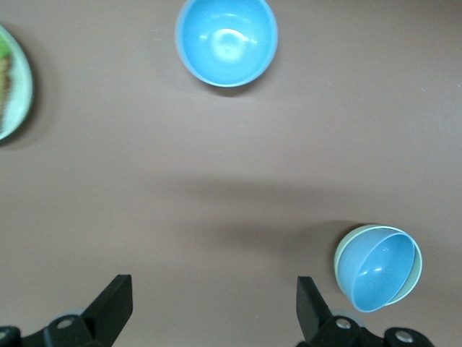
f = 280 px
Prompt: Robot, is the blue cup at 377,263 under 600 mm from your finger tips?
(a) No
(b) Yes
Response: (b) Yes

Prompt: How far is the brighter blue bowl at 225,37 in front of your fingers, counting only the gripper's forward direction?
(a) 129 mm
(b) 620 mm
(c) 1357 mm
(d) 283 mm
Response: (d) 283 mm

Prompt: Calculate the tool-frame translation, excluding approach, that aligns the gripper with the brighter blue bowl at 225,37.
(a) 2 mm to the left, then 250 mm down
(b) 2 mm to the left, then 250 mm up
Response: (b) 2 mm to the left, then 250 mm up

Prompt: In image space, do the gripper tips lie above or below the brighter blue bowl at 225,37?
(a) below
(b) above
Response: (a) below

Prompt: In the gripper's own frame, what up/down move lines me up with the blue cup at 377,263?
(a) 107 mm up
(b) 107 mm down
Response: (b) 107 mm down

